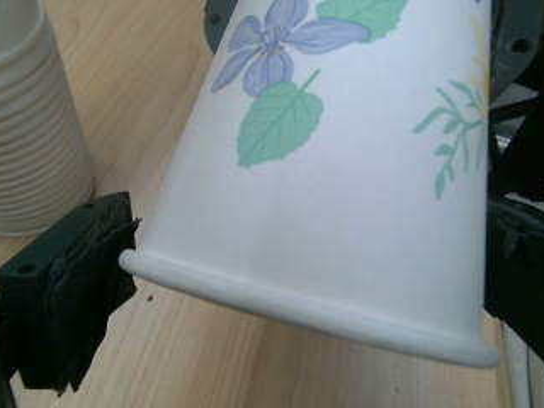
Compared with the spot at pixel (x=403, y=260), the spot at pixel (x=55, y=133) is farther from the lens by 10.3 cm.
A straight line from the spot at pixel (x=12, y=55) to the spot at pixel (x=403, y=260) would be 14.5 cm long.
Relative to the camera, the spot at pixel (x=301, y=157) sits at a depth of 6.2 cm.
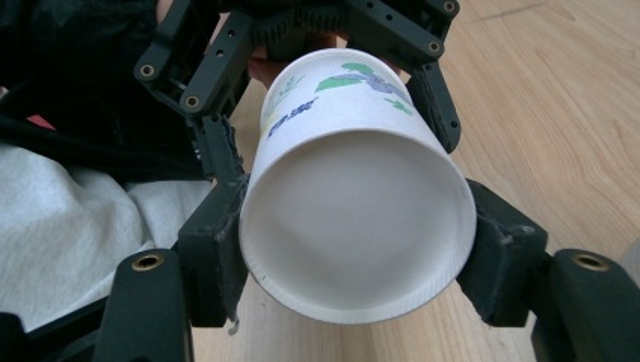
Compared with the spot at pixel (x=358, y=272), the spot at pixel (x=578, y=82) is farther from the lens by 21.0 cm.
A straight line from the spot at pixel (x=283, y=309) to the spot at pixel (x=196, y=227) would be 17.5 cm long.
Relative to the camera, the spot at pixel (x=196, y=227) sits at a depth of 7.0 cm.
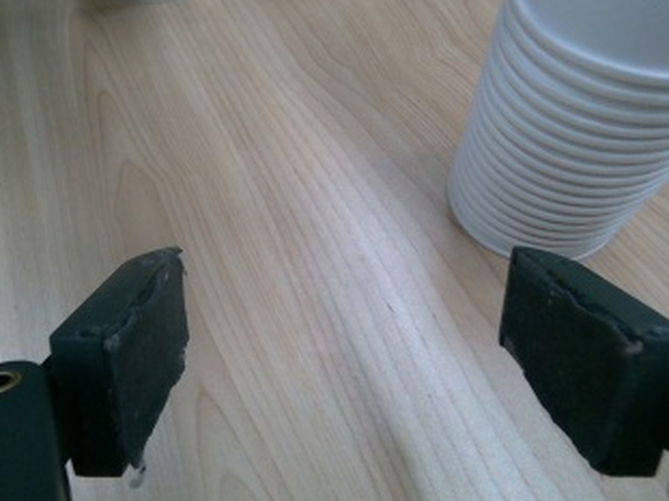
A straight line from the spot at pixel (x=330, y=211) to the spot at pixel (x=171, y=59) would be 14.6 cm long.
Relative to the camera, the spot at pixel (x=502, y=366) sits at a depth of 17.8 cm.
